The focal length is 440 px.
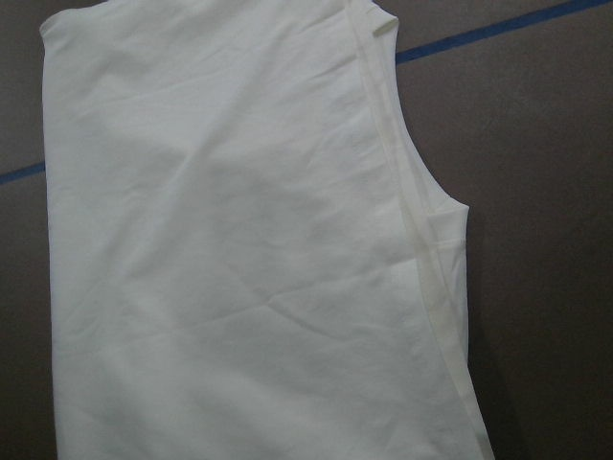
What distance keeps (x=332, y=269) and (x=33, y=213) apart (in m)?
0.306

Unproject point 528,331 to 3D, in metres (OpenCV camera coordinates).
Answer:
(0.135, 0.063, 0.271)

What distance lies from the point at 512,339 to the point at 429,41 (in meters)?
0.225

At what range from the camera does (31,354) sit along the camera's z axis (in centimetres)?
38.5

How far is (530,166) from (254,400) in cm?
24.6

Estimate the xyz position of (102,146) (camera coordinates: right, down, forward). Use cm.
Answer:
(-19.4, -7.8, 41.7)

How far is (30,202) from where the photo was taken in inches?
16.93

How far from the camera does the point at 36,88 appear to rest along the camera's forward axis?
0.469 meters

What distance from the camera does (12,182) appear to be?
0.445 meters

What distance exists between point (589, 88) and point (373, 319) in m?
0.212

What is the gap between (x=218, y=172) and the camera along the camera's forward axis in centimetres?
36.5

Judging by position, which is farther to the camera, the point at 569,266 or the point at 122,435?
the point at 122,435

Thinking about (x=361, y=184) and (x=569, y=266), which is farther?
(x=361, y=184)

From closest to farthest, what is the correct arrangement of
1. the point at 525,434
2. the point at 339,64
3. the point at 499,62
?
1. the point at 525,434
2. the point at 499,62
3. the point at 339,64

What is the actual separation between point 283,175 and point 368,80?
100 mm

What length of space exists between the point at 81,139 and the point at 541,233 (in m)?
0.406

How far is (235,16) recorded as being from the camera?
0.406 m

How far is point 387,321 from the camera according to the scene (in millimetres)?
295

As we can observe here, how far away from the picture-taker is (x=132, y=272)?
1.201 feet

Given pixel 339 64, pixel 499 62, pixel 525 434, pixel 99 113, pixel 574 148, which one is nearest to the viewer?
pixel 525 434

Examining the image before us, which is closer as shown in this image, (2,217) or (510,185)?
(510,185)

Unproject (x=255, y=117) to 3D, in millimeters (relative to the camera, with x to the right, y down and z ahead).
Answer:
(-44, -93, 369)

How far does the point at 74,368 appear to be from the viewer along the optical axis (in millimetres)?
363
